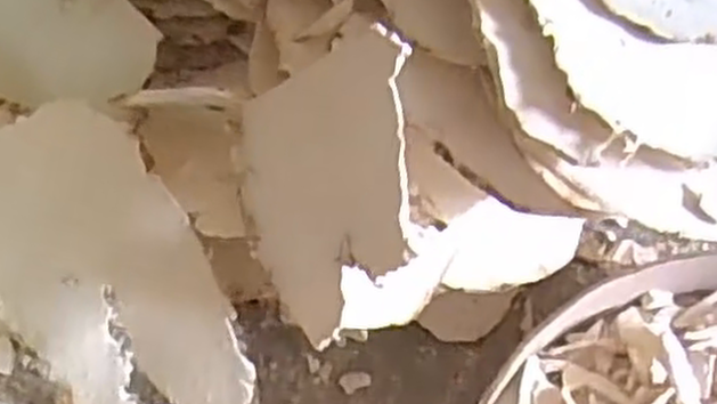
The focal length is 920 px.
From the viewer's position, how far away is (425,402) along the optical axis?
0.43 metres

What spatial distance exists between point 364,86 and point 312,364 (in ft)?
0.53

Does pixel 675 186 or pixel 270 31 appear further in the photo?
pixel 270 31

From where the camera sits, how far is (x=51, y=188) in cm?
40.6

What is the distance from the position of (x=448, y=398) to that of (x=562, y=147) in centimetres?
16.3

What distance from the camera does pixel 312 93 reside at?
1.142 feet

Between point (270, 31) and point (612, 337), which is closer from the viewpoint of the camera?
point (270, 31)

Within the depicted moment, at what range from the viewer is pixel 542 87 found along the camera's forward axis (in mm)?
316

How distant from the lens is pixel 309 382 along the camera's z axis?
43.1cm

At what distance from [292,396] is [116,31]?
0.626ft

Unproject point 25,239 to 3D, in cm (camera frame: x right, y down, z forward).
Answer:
(-15.1, 1.7, 41.2)

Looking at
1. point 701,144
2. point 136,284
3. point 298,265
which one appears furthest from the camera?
point 136,284

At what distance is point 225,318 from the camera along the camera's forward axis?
0.39m

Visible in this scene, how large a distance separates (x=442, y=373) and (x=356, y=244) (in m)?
0.12

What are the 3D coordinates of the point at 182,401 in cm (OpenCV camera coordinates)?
(-7.7, 8.7, 40.2)

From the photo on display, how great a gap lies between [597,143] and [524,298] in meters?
0.16

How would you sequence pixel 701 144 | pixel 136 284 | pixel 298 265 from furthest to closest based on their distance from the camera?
pixel 136 284
pixel 298 265
pixel 701 144

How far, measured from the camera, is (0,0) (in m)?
0.47

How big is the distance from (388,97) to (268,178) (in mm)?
68

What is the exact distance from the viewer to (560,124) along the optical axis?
0.31 meters

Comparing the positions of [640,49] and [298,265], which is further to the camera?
[298,265]

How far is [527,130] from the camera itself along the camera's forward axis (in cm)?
31.2

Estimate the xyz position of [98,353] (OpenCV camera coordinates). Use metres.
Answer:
(-0.116, 0.067, 0.407)
